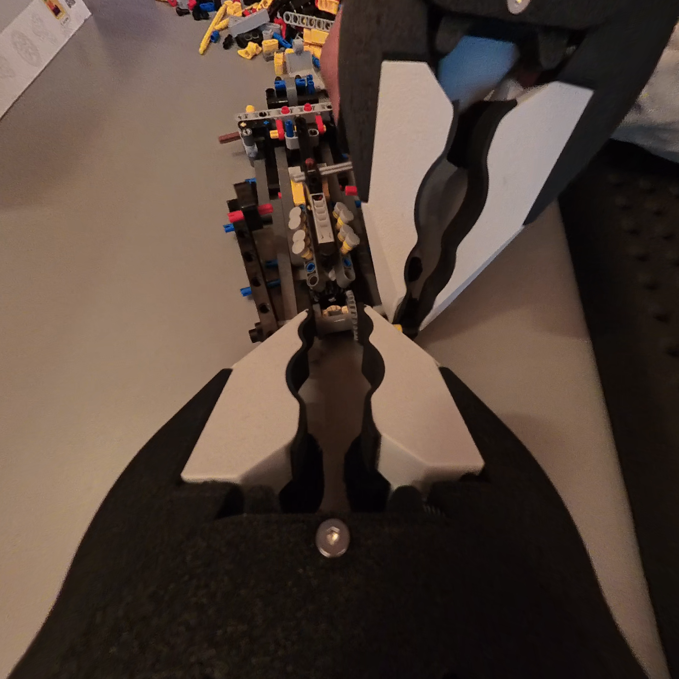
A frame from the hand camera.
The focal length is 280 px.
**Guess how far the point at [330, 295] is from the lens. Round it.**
15cm

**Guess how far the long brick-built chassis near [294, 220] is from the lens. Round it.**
15cm

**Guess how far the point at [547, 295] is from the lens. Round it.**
19cm

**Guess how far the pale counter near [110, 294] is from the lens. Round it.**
17cm

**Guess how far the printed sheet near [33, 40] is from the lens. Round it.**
23cm

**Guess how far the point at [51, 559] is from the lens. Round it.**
12cm

